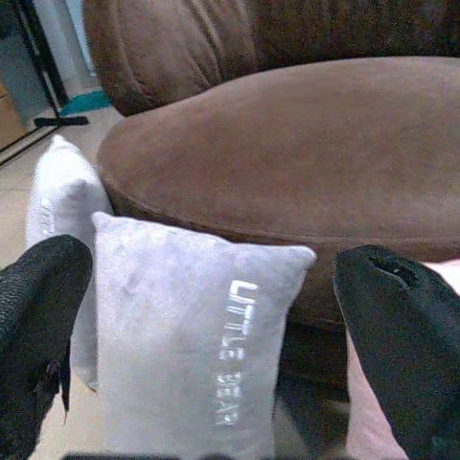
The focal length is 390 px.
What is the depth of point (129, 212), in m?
0.569
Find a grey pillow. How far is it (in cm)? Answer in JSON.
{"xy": [196, 334], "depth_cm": 39.3}
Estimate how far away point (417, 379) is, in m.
0.071
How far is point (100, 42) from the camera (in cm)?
68.7
